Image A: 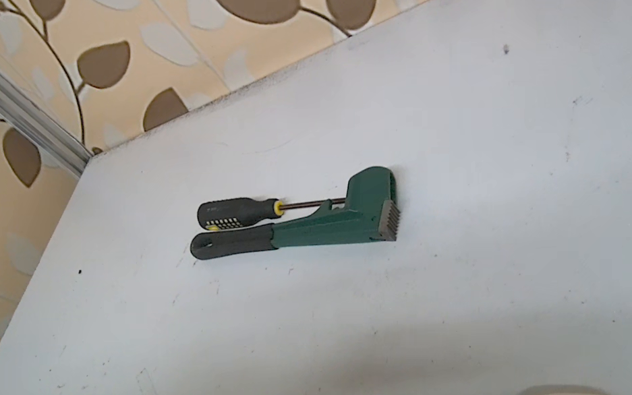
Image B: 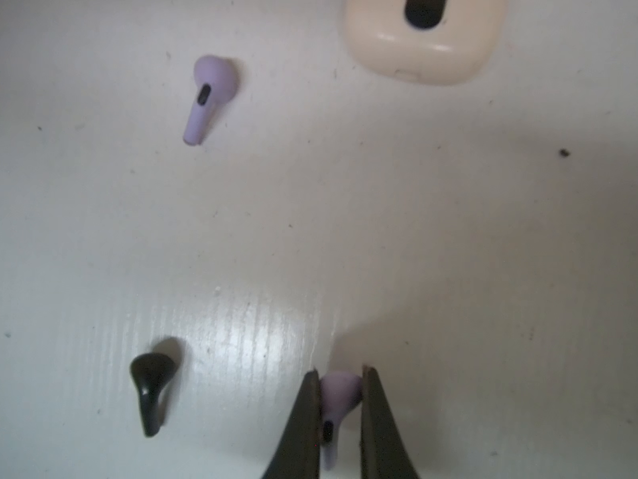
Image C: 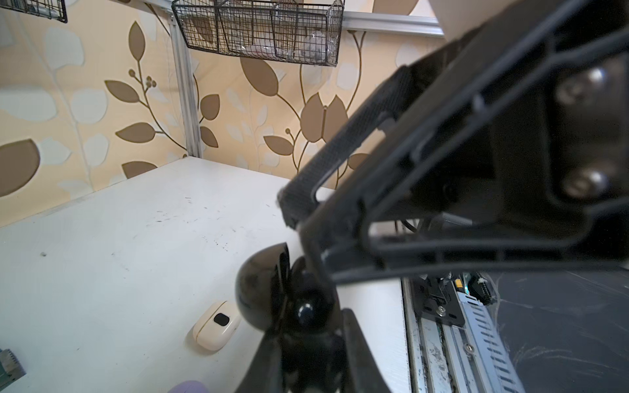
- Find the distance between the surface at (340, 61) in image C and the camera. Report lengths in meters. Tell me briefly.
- Looks like 0.587 metres.
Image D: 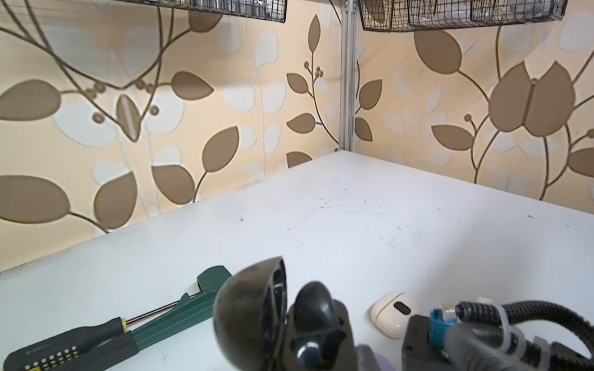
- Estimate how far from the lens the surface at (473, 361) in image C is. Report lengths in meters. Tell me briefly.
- Approximately 0.278 metres.
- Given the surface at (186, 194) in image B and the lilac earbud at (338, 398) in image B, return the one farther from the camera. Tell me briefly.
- Looks like the surface at (186, 194) in image B.
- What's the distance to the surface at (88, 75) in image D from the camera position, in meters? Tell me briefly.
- Somewhere near 0.491 metres.
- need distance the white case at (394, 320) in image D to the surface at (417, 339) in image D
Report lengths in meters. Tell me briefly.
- They're about 0.130 metres apart.
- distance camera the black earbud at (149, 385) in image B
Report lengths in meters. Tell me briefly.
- Roughly 0.104 metres.
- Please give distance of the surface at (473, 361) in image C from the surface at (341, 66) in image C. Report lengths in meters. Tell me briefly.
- I get 0.622 metres.
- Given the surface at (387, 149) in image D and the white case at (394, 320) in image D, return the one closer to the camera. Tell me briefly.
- The white case at (394, 320) in image D is in front.
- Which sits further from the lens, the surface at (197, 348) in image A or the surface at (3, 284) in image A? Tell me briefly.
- I think the surface at (3, 284) in image A.
